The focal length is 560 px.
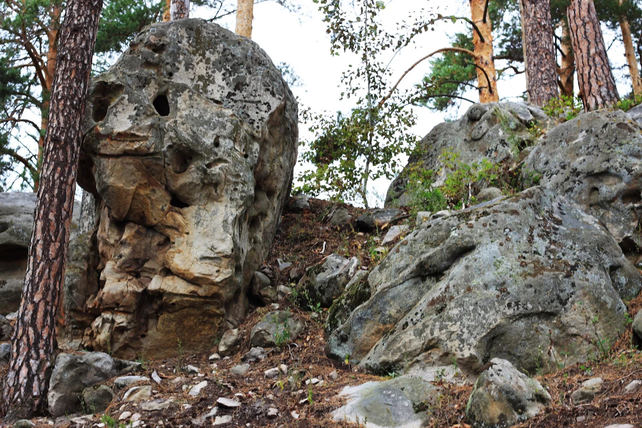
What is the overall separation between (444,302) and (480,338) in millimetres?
492

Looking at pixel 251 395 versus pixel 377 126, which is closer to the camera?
pixel 251 395

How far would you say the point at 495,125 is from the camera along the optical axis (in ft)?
33.1

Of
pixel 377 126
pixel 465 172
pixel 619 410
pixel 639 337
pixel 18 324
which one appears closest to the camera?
pixel 619 410

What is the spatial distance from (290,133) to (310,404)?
491 cm

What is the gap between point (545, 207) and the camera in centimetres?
588

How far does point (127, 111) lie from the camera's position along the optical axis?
7.01 metres

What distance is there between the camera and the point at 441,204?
820 centimetres

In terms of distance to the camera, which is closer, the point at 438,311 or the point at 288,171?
the point at 438,311

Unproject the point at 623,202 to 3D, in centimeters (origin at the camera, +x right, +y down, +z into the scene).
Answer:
(349, -13, 648)

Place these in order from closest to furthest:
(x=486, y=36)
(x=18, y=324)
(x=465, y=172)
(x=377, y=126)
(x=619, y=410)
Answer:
(x=619, y=410) → (x=18, y=324) → (x=465, y=172) → (x=377, y=126) → (x=486, y=36)

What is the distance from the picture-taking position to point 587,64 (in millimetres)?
9539

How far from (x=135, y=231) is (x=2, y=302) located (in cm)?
374

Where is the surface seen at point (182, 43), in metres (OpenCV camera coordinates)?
(-1.90, -2.34, 7.71)

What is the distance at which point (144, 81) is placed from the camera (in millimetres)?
7340

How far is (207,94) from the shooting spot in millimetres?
7582

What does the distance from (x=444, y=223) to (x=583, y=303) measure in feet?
5.13

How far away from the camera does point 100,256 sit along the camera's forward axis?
7.25 meters

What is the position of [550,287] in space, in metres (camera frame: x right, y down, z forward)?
(2.08, 0.67, 5.09)

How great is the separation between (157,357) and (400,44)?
790 centimetres

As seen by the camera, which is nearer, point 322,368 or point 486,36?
point 322,368

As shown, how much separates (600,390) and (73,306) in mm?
5868

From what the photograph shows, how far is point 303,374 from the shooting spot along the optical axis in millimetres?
5402
